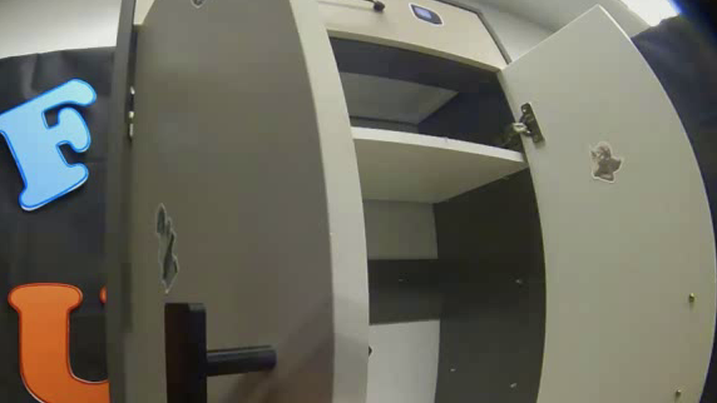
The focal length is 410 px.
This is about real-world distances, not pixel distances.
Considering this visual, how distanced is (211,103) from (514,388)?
0.537 metres

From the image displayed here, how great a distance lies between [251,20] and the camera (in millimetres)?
173

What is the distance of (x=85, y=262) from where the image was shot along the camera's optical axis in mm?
616

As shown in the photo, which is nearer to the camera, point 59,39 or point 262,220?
point 262,220

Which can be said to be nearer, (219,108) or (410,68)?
(219,108)

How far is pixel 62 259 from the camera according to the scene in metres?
0.594

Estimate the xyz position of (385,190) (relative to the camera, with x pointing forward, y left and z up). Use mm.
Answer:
(618, -42, 19)

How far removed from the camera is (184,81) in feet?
0.735

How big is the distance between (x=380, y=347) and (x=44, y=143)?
31.79 inches

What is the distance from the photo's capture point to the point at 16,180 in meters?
0.593

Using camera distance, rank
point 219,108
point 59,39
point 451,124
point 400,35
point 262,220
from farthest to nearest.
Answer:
point 59,39 → point 451,124 → point 400,35 → point 219,108 → point 262,220

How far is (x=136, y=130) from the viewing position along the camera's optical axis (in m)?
0.291

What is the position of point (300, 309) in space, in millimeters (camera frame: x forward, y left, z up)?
(124, 18, -39)

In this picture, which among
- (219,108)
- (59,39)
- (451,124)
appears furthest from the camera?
(59,39)

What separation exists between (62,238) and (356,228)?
736 mm

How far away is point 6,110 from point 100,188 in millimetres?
334

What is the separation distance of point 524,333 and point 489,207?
209 mm

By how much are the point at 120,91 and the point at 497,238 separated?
519 mm

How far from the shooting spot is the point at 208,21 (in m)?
0.212

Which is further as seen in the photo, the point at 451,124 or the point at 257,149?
the point at 451,124

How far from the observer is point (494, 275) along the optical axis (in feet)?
1.888

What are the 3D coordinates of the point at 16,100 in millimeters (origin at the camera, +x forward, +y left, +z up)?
(642, 708, 320)

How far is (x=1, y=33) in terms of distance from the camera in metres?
1.040
